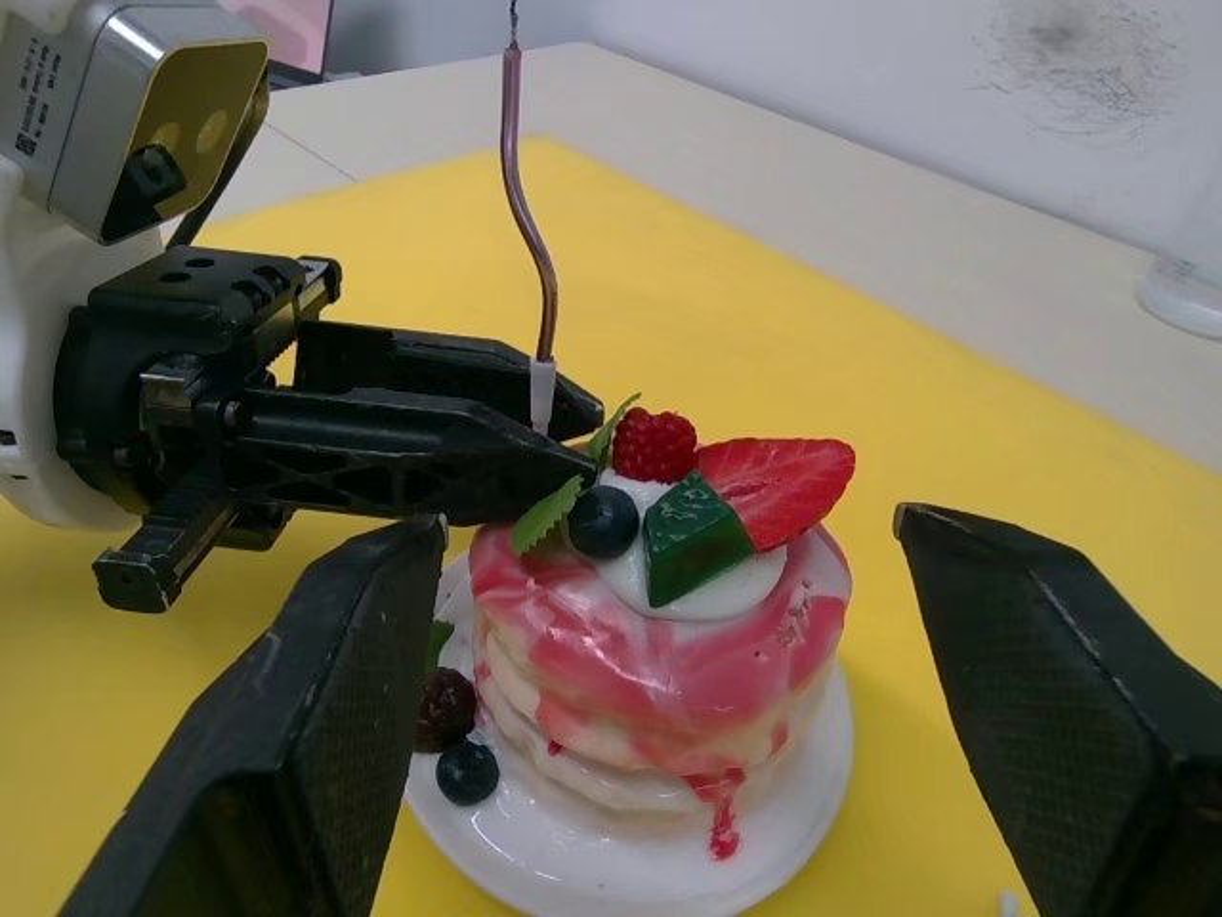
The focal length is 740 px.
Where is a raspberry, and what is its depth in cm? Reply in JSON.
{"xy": [655, 447], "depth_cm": 15.7}
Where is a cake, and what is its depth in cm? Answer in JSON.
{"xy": [659, 616], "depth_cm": 14.3}
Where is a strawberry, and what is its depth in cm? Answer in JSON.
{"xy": [783, 486], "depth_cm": 15.2}
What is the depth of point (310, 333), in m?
0.17
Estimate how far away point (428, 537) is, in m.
0.10
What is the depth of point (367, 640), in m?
0.07
